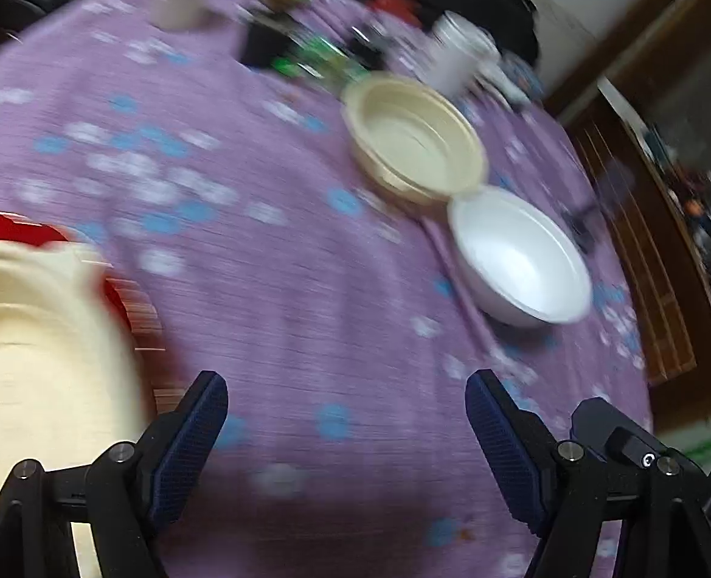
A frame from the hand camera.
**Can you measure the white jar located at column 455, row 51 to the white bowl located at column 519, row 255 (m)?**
About 0.30 m.

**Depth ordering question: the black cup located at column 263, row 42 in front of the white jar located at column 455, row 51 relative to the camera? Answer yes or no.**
yes

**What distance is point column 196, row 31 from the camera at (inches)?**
That's 13 in.

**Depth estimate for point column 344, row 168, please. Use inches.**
Approximately 13 in.

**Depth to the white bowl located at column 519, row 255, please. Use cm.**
The depth is 36 cm.

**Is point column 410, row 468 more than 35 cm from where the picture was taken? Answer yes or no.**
no

